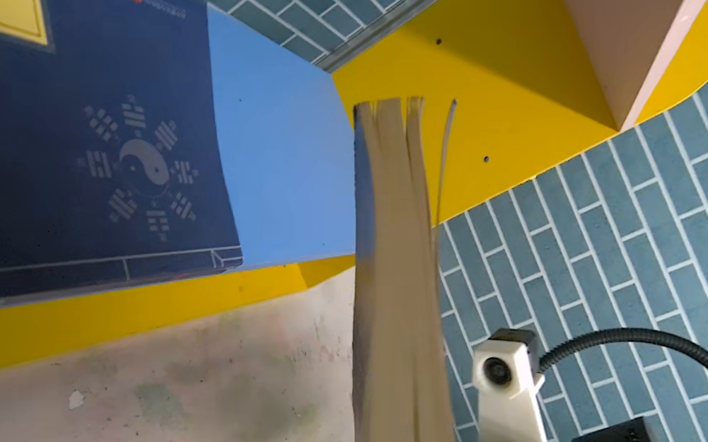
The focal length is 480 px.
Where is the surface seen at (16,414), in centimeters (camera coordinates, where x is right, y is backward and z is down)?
(-20.3, -30.3, 11.1)

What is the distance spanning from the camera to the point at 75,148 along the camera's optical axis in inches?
7.91

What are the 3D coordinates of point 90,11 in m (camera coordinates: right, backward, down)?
(-0.109, -0.223, -0.080)

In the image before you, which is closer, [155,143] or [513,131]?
[155,143]

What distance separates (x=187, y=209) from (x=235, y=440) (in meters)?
0.264

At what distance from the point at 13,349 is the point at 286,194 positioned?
196mm

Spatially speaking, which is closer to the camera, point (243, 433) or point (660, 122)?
point (243, 433)

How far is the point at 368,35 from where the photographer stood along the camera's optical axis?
885 millimetres

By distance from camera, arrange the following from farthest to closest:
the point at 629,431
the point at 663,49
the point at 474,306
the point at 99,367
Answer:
the point at 474,306
the point at 99,367
the point at 629,431
the point at 663,49

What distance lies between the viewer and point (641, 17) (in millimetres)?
243

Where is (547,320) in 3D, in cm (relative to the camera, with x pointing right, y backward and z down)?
(32.2, -74.5, 15.6)

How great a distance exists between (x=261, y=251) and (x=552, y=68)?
335 mm

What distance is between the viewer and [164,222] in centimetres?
22.8

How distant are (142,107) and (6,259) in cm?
9.3

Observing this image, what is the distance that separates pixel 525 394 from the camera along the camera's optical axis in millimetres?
276

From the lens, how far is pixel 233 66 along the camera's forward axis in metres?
0.395

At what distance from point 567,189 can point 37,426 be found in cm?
70.7

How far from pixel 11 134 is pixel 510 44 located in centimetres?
43.5

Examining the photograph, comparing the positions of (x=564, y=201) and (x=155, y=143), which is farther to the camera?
(x=564, y=201)

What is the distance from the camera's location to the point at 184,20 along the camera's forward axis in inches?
10.59

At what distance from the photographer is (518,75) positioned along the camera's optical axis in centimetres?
48.4

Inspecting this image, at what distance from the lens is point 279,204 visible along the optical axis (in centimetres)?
36.8

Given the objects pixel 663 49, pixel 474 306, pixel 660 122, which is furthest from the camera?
pixel 474 306
